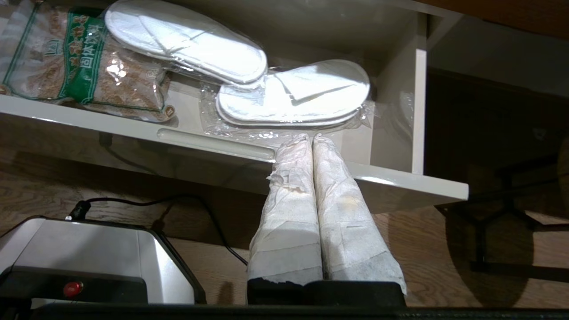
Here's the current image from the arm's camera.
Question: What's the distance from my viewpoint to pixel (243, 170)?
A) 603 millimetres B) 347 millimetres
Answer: B) 347 millimetres

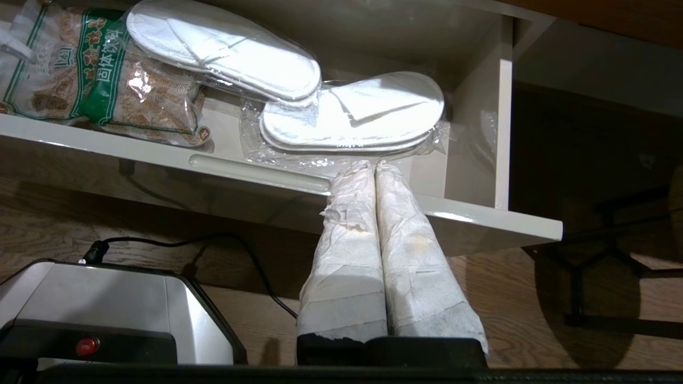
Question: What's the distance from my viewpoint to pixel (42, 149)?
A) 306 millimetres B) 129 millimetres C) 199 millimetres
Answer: A) 306 millimetres

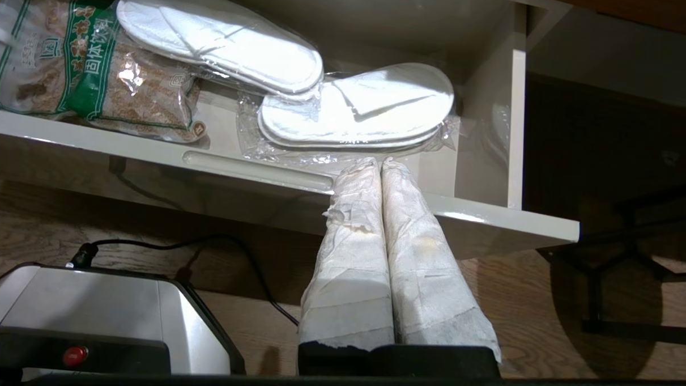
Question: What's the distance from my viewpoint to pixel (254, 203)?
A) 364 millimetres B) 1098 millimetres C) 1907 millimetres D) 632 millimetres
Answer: A) 364 millimetres

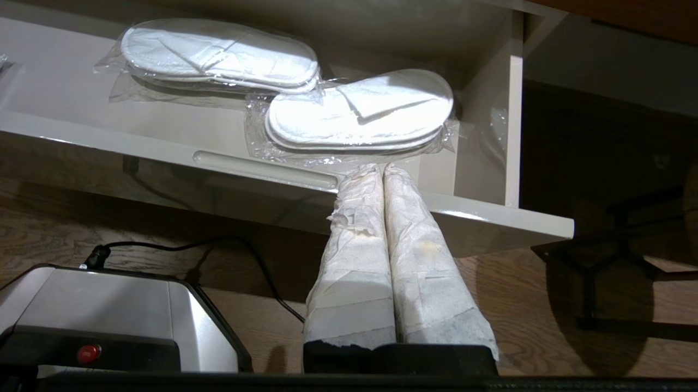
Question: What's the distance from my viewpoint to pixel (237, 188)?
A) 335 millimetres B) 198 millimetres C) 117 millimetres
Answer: A) 335 millimetres

